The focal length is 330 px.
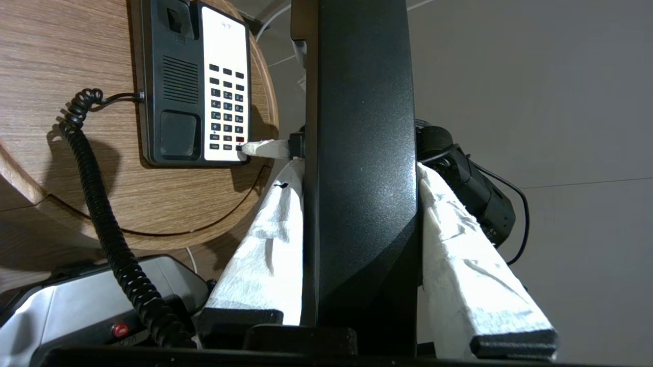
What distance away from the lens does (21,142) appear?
0.310m

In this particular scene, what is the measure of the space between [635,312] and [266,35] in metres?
1.118

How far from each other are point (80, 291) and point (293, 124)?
2.540ft

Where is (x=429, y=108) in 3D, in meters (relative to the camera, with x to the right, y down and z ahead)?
(0.280, -0.218, 0.902)

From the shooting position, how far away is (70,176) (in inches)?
13.63

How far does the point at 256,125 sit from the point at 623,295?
0.847 m

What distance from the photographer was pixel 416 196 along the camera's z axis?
0.095m

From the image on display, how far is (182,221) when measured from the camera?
0.448m

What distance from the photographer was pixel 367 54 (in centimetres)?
10.2

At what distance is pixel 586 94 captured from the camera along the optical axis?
0.713 m

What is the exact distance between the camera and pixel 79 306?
608mm

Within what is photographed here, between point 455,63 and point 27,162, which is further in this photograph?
point 455,63

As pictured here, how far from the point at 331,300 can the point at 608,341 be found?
948 millimetres

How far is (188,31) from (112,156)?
183mm

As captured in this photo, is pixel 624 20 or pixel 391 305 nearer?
pixel 391 305

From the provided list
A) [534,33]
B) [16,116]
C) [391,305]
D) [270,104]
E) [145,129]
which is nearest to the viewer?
[391,305]

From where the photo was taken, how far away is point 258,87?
1.900ft

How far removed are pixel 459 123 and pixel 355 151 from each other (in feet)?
2.805

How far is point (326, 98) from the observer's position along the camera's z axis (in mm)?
99

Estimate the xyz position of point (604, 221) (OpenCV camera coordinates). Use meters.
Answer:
(0.607, 0.073, 0.713)

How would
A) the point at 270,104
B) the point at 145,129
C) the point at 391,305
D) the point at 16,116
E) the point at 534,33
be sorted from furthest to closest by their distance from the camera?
1. the point at 534,33
2. the point at 270,104
3. the point at 145,129
4. the point at 16,116
5. the point at 391,305

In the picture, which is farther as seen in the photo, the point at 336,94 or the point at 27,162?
the point at 27,162

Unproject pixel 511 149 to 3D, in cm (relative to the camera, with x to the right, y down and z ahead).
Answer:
(45.3, -9.5, 80.4)
